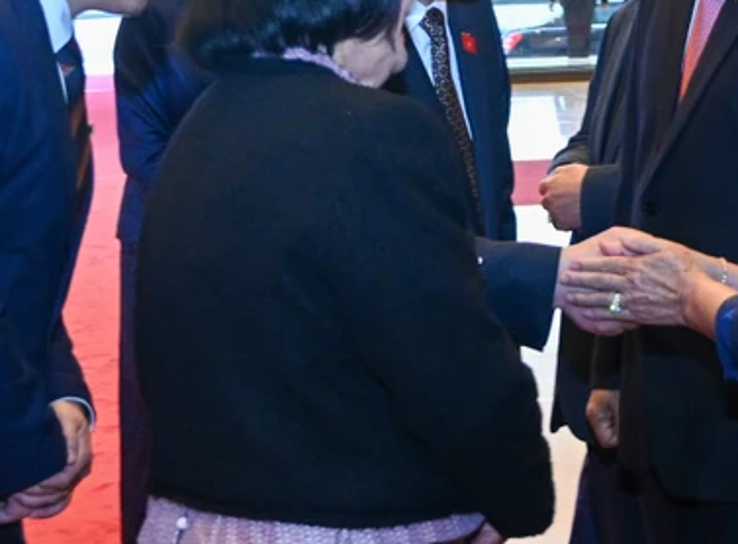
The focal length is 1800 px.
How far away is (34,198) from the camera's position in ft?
6.86

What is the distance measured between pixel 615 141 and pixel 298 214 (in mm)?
1557

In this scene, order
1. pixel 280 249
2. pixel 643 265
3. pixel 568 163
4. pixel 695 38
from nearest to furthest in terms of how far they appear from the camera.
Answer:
pixel 280 249
pixel 643 265
pixel 695 38
pixel 568 163

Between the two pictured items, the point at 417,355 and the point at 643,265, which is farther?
the point at 643,265

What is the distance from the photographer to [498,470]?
189cm

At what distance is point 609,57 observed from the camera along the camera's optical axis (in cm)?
348

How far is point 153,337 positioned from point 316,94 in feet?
1.02

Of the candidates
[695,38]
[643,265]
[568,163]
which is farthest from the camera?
[568,163]

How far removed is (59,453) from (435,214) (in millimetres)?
602

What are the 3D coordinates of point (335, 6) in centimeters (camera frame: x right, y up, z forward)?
(-3, 27, 183)

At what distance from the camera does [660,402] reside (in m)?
2.71

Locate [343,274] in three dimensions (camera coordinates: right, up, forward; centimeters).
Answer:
(-2, 0, 177)

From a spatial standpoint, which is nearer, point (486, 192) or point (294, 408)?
point (294, 408)

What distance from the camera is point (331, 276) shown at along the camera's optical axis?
1775 mm

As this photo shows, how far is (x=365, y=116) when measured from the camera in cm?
179

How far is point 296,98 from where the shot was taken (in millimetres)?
1816

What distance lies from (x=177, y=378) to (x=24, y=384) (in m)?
0.25

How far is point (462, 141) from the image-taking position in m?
2.97

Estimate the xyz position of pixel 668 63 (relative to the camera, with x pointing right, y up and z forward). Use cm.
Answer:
(48, 33, 286)

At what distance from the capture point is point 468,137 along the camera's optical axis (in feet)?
9.89

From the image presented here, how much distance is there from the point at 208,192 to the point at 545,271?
2.49ft

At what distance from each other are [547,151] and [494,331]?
10401 mm

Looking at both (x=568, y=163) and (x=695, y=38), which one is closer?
(x=695, y=38)
